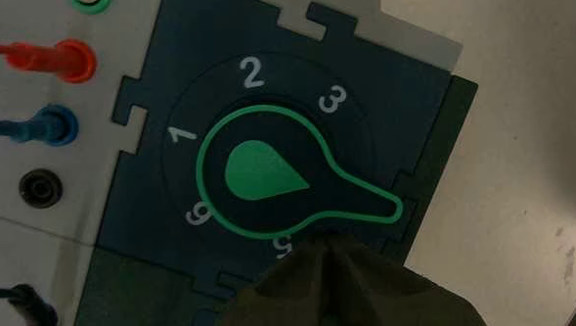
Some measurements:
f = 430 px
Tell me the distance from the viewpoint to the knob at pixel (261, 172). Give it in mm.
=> 128 mm
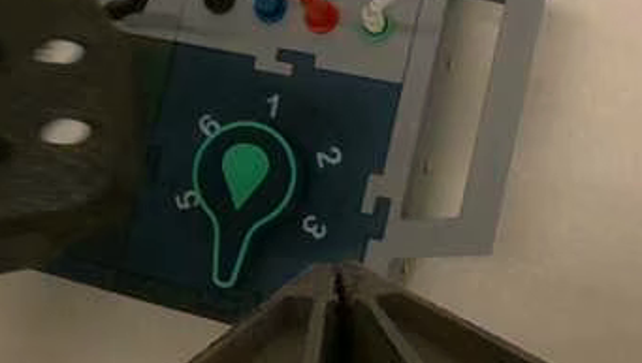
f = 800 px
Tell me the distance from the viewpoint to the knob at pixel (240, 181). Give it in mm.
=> 308 mm
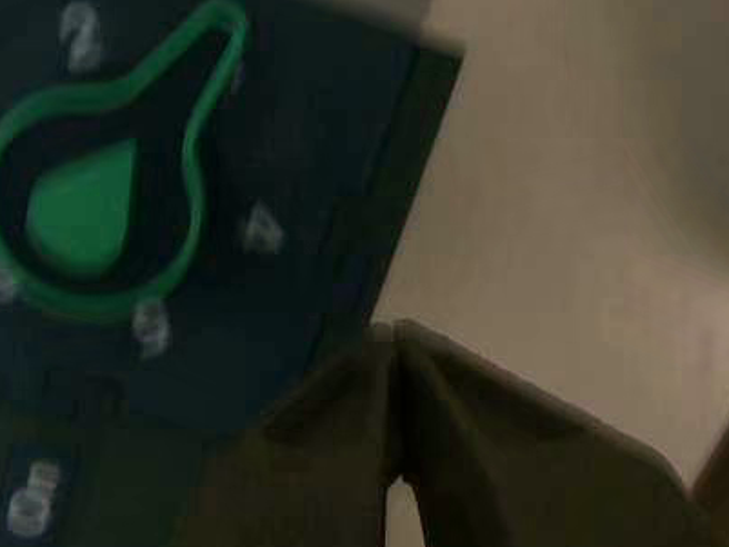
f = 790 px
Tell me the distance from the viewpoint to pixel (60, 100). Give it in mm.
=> 143 mm
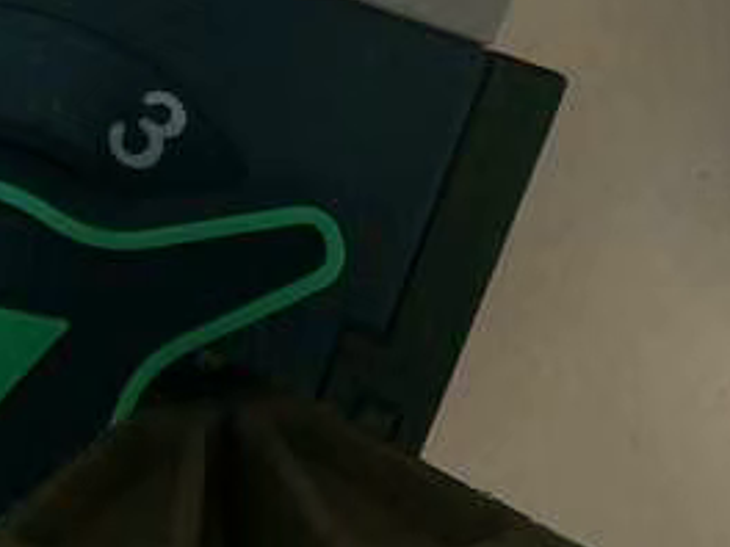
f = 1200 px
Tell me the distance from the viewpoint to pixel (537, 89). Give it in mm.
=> 150 mm
